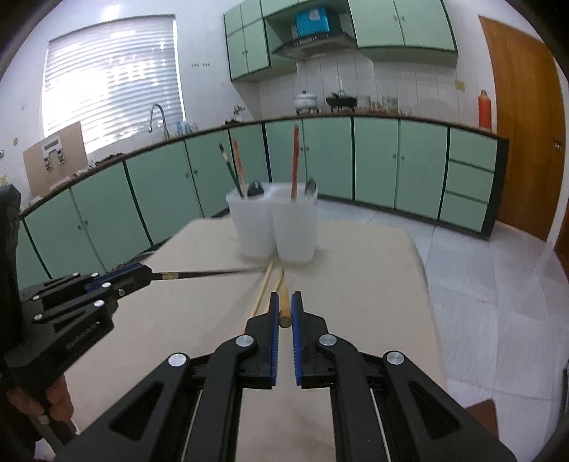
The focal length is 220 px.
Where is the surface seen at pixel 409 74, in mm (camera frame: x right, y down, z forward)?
(1094, -1467, 1243)

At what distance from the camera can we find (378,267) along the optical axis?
0.339 metres

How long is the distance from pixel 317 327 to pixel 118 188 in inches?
61.52

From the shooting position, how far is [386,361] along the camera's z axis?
0.062 m

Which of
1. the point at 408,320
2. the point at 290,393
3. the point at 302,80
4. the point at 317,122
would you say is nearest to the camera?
the point at 290,393

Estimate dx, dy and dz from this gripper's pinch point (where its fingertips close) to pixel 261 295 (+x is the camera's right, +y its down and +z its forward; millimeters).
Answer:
(-35, 43, 188)

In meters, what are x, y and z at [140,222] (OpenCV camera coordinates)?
(-1.022, -0.142, 1.308)

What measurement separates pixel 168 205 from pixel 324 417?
1.617 m

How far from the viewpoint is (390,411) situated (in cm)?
4.6

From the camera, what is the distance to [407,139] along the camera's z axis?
1202 mm

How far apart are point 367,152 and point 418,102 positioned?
78.3 cm

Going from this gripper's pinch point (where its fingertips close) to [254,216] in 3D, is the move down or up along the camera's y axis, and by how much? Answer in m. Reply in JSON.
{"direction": "up", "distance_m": 0.079}

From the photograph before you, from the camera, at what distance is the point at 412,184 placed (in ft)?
4.373

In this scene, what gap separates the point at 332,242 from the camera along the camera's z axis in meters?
0.423

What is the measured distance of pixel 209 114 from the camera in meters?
1.949

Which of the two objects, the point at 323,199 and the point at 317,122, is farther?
the point at 323,199

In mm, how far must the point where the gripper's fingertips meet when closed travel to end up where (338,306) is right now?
178

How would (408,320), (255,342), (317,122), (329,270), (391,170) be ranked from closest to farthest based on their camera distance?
(255,342), (408,320), (329,270), (391,170), (317,122)

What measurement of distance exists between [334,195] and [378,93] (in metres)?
1.100

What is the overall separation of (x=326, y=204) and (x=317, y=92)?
125.5 cm

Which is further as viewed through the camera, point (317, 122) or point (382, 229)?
point (317, 122)

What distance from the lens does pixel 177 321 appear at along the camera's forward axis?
28.3 cm

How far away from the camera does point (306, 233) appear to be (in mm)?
344

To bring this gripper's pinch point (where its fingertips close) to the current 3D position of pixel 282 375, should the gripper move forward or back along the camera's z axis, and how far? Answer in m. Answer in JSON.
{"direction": "forward", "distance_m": 0.077}

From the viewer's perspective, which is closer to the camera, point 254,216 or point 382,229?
point 254,216

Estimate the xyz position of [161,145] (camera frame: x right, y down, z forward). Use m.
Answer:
(-0.856, -0.678, 1.244)

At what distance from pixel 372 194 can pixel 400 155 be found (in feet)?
1.340
